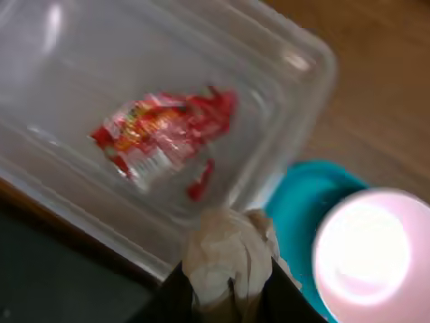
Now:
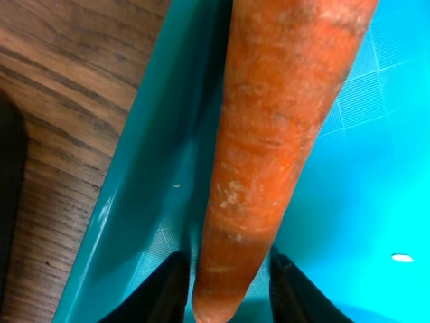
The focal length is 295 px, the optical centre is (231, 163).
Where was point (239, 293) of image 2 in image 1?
out of view
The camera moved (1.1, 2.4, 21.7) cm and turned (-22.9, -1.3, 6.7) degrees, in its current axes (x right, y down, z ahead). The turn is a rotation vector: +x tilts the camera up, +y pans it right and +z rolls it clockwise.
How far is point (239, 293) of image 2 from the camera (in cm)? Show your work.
Same point in image 1: out of view, so can't triangulate
Estimated depth ≈ 8.4 cm
